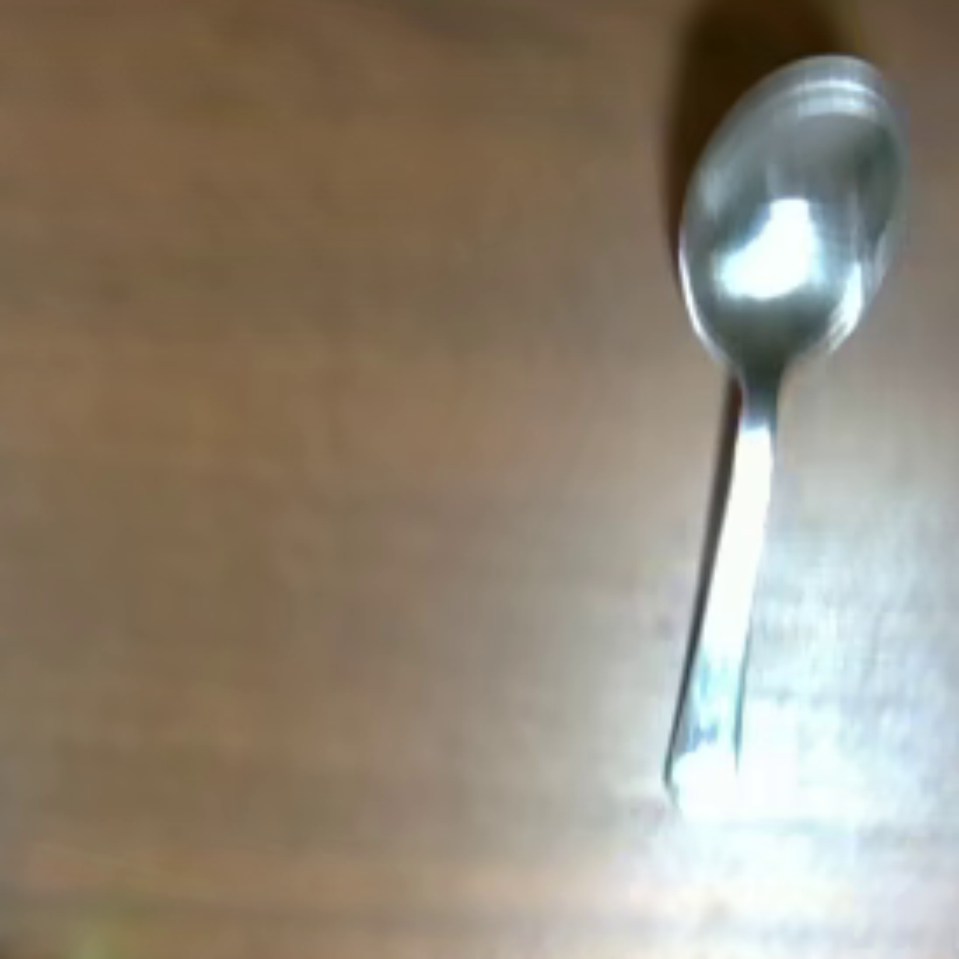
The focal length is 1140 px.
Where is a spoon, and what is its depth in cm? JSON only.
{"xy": [799, 173], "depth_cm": 22.5}
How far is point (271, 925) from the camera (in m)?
0.351
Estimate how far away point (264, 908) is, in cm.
34.7
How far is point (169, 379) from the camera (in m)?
0.263
